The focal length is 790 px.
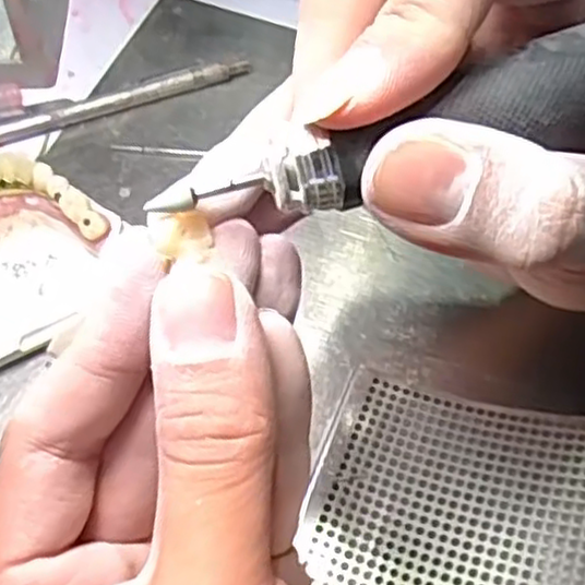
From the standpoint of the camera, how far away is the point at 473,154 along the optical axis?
132mm

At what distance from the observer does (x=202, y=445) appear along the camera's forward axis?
0.436ft

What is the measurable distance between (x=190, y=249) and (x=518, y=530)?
0.455ft

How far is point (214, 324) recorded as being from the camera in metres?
0.140

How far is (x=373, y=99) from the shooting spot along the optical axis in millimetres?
129

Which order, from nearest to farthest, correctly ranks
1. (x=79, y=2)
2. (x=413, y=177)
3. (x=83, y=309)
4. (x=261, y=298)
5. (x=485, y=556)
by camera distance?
1. (x=413, y=177)
2. (x=261, y=298)
3. (x=485, y=556)
4. (x=83, y=309)
5. (x=79, y=2)

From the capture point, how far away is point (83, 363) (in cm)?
14.1

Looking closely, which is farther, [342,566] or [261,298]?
[342,566]

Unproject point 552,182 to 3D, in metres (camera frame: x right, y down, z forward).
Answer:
(0.042, -0.018, 0.131)

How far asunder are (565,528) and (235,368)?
0.422ft

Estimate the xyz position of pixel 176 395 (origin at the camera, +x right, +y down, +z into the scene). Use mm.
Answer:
(-21, 18, 139)

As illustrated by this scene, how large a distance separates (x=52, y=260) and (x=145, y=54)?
0.120 meters

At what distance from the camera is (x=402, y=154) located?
0.131 metres

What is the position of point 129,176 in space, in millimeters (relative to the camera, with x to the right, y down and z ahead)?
(-66, -47, 312)

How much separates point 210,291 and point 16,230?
169 mm

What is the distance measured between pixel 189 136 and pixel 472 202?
0.693ft

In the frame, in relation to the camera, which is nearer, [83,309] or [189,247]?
[189,247]

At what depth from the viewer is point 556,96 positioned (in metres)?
0.138

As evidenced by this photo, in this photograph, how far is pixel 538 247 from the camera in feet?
0.434

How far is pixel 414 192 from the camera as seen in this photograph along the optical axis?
133mm

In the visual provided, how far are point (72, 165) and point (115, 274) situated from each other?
66mm

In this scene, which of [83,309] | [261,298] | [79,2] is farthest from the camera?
[79,2]
